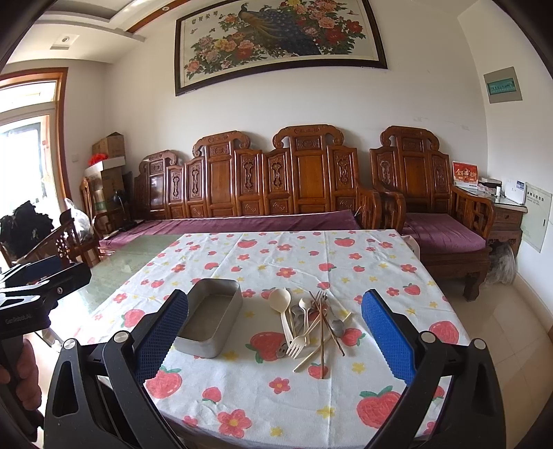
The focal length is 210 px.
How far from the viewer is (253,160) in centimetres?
154.6

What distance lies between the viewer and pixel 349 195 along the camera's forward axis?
4.688 feet

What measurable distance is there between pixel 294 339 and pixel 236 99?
169.6 cm

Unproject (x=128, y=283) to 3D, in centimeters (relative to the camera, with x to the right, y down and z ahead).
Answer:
(-52.2, 18.0, 61.2)

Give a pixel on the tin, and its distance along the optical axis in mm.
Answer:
[211, 318], 465 mm

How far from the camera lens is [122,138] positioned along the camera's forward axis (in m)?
1.73

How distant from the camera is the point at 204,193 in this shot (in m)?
1.67

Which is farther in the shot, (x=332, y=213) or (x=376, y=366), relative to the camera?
(x=332, y=213)

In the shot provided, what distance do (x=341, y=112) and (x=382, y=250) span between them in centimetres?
116.1

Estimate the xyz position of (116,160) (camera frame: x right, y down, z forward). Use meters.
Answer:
(-1.613, -0.736, 1.630)

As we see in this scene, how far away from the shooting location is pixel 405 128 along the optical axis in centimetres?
122.8

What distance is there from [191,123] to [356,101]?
1363 mm

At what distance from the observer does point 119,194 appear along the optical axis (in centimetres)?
159.4

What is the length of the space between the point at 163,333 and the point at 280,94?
5.572ft

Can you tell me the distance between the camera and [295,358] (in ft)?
1.13

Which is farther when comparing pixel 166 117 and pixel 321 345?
pixel 166 117

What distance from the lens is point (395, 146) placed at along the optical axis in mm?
1289

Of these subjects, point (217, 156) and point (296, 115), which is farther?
point (217, 156)
